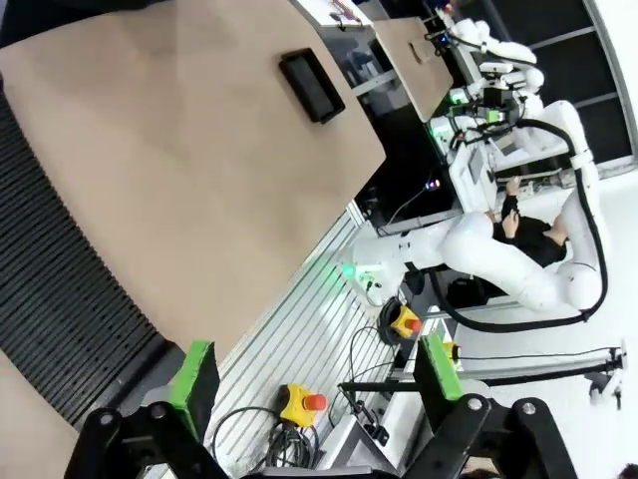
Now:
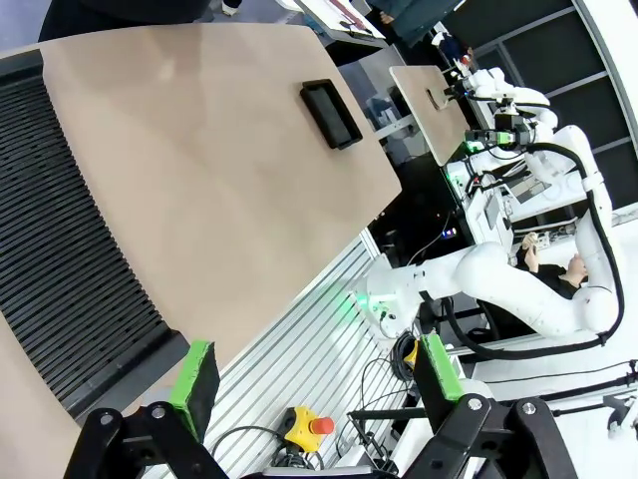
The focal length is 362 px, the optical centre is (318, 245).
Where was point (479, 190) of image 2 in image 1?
[463, 144]
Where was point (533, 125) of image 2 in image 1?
[523, 99]
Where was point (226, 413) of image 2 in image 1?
[225, 397]
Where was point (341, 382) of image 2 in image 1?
[331, 354]
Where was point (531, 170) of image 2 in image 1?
[518, 138]
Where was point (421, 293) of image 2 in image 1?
[406, 264]
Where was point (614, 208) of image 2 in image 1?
[599, 161]
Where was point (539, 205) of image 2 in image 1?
[523, 156]
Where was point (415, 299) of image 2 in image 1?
[400, 269]
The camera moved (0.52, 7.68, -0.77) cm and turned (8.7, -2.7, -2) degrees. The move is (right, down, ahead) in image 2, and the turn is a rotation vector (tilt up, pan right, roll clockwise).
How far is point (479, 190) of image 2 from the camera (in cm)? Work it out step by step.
Same point in image 1: (463, 144)
Lens distortion: too large to triangulate
Depth by eye ≈ 225.2 cm
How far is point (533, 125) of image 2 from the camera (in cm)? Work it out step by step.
Same point in image 1: (523, 99)
Lens distortion: too large to triangulate
Depth by eye ≈ 76.5 cm
